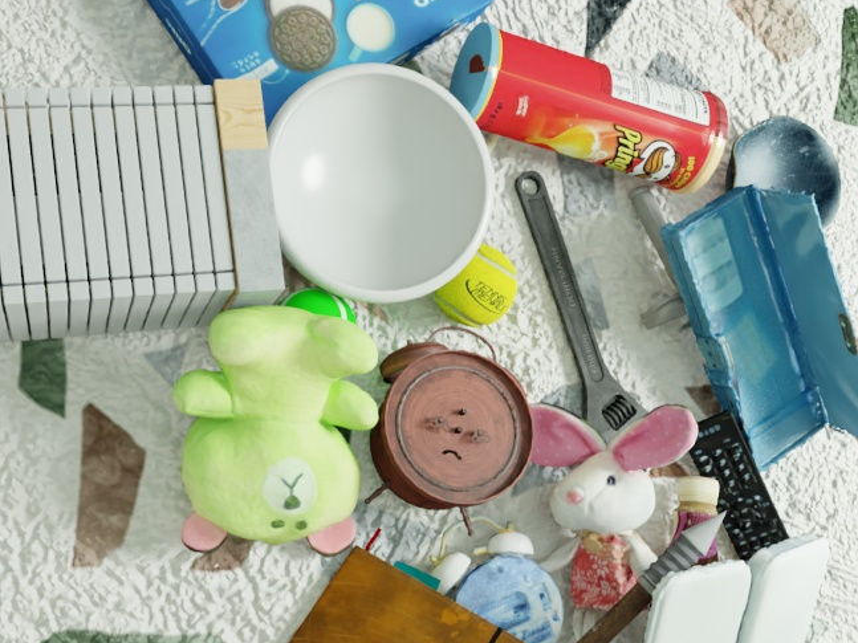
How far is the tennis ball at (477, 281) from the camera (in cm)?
95.8
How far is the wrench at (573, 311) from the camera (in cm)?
100.8
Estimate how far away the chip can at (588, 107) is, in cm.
98.1
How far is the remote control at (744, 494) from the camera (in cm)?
102.2
